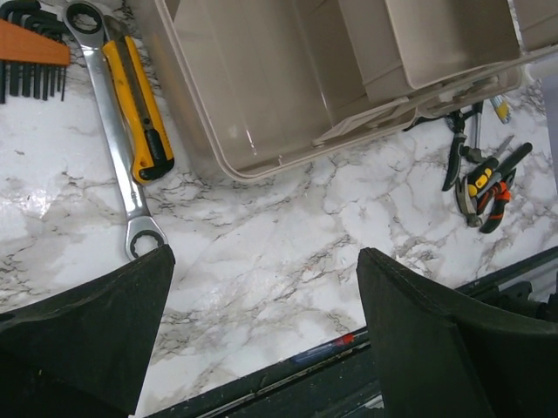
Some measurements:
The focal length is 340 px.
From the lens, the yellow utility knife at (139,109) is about 0.298 m away.
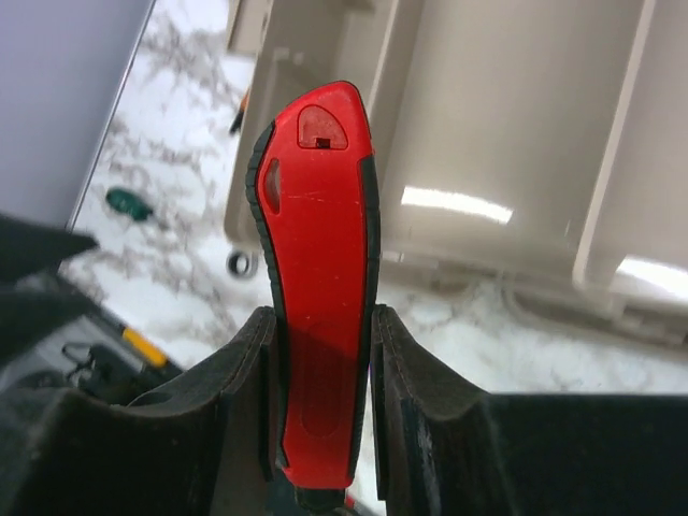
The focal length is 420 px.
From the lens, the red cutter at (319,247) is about 0.121 m away.
